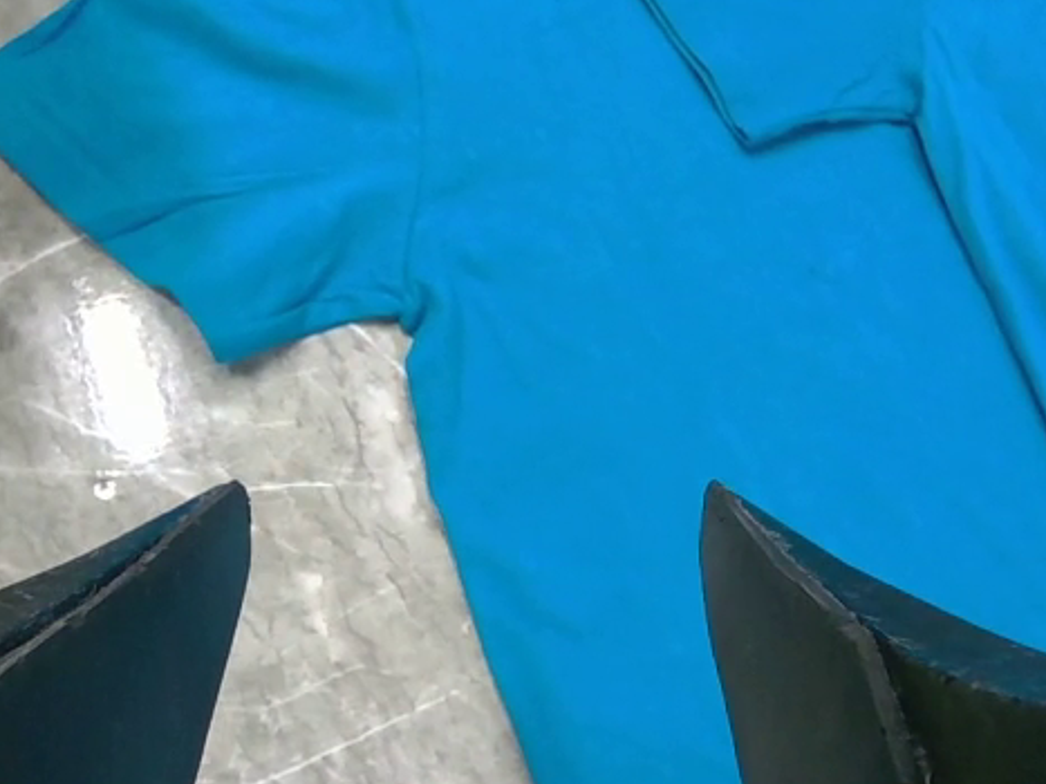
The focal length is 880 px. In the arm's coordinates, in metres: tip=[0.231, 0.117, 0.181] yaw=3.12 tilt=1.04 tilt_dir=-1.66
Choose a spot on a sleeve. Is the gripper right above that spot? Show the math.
Sleeve: pixel (211, 108)
Where the gripper would land: (440, 530)
Error right in the picture ≈ -0.089 m
Error up in the picture ≈ 0.158 m
Picture right, in the arm's axes = (cos(yaw), sin(yaw)) = (cos(3.12), sin(3.12)) = (-1.000, 0.022)
Picture up, in the arm's axes = (-sin(yaw), cos(yaw)) = (-0.022, -1.000)
Move = error right × picture right + error up × picture up = -0.089 × (-1.000, 0.022) + 0.158 × (-0.022, -1.000) = (0.086, -0.160) m
Goal = tip + move = (0.231, 0.117) + (0.086, -0.160) = (0.317, -0.043) m
Distance to move = √(0.086² + (-0.160)²) = 0.182 m
Lined up (within 0.02 m)? 0.182 ≥ 0.02, so no
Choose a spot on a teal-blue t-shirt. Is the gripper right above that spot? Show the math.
Teal-blue t-shirt: pixel (372, 92)
Where the gripper would land: (440, 530)
Error right in the picture ≈ -0.029 m
Error up in the picture ≈ 0.167 m
Picture right, in the arm's axes = (cos(yaw), sin(yaw)) = (cos(3.12), sin(3.12)) = (-1.000, 0.022)
Picture up, in the arm's axes = (-sin(yaw), cos(yaw)) = (-0.022, -1.000)
Move = error right × picture right + error up × picture up = -0.029 × (-1.000, 0.022) + 0.167 × (-0.022, -1.000) = (0.025, -0.168) m
Goal = tip + move = (0.231, 0.117) + (0.025, -0.168) = (0.256, -0.051) m
Distance to move = √(0.025² + (-0.168)²) = 0.170 m
Lined up (within 0.02 m)? 0.170 ≥ 0.02, so no
